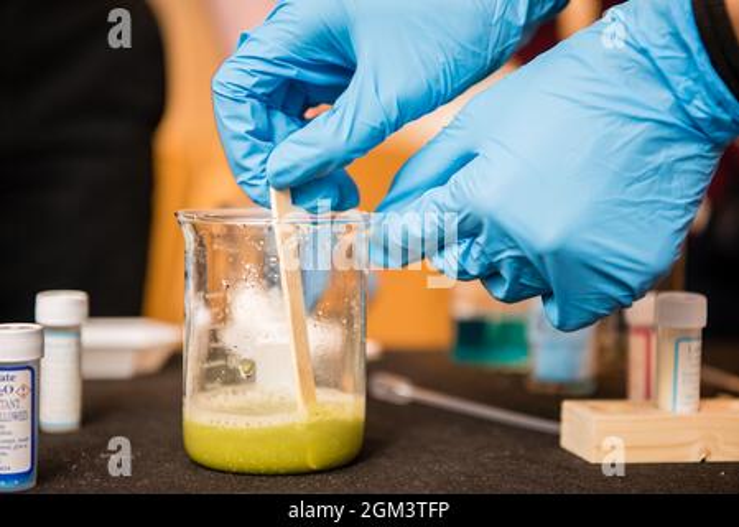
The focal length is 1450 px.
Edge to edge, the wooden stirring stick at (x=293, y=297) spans 0.006 m.
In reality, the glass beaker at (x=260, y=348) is 0.064 m wide.
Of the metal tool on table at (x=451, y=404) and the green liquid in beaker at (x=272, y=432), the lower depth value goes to the green liquid in beaker.
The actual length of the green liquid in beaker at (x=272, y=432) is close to 0.063 m.
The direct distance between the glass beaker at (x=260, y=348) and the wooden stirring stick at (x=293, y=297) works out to 0.025 m.
